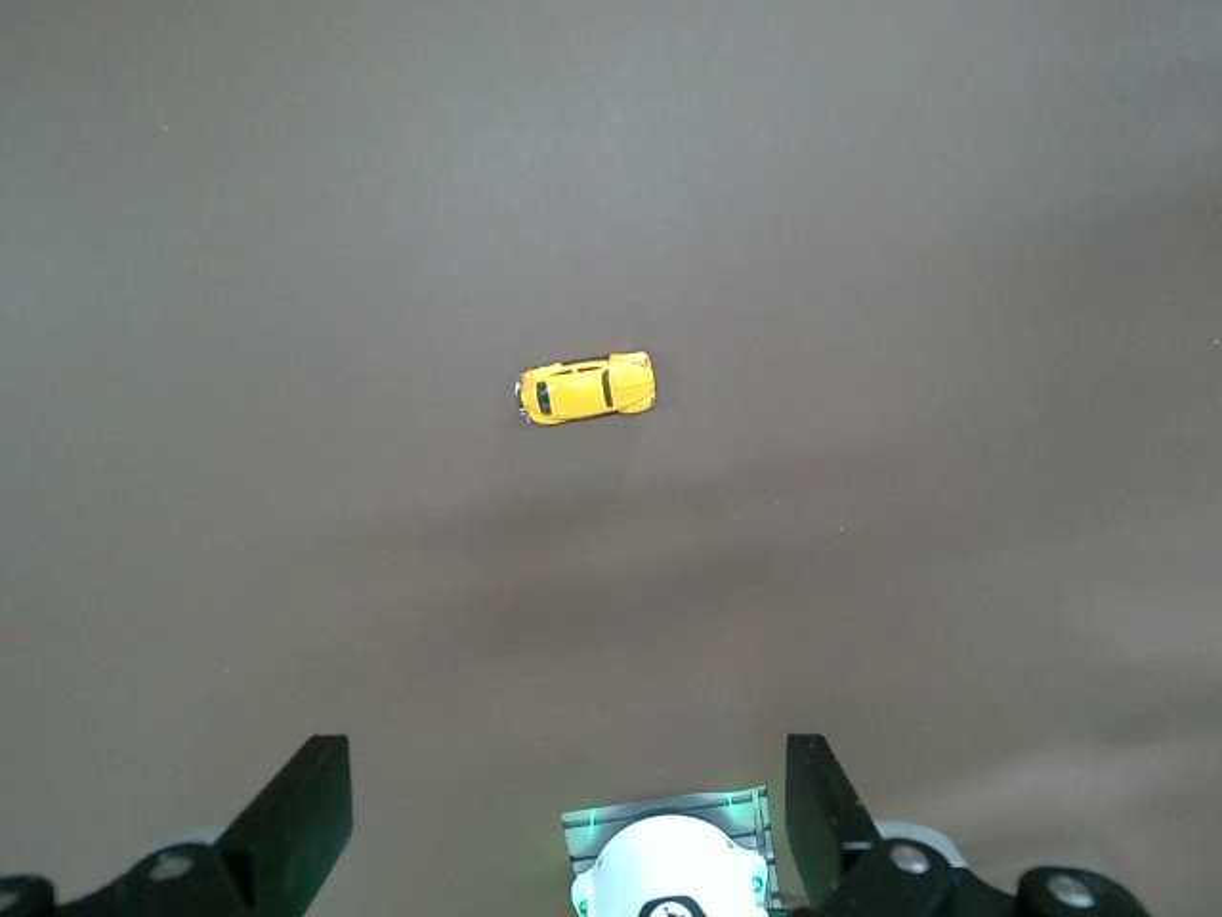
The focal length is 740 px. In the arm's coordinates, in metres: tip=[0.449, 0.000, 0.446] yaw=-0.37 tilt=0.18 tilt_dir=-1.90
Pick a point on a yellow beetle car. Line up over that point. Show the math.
Yellow beetle car: at (558, 392)
Where the gripper would land: (598, 402)
Error right in the image ≈ -0.030 m
Error up in the image ≈ 0.009 m
Image right, in the arm's axes = (cos(yaw), sin(yaw)) = (cos(-0.37), sin(-0.37)) = (0.932, -0.362)
Image up, in the arm's axes = (-sin(yaw), cos(yaw)) = (0.362, 0.932)
Move = error right × image right + error up × image up = -0.030 × (0.932, -0.362) + 0.009 × (0.362, 0.932) = (-0.025, 0.019) m
Goal = tip + move = (0.449, 0.000) + (-0.025, 0.019) = (0.424, 0.019) m
Length of the move = √((-0.025)² + 0.019²) = 0.031 m
Lined up before the move (within 0.02 m)? 0.031 ≥ 0.02, so no
